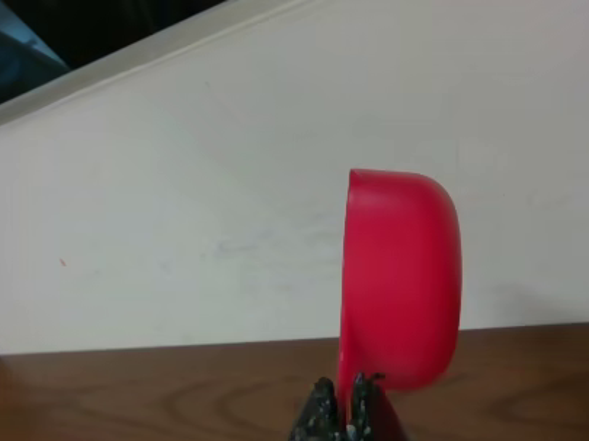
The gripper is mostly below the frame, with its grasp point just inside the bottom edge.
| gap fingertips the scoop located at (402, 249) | 4.1 centimetres |
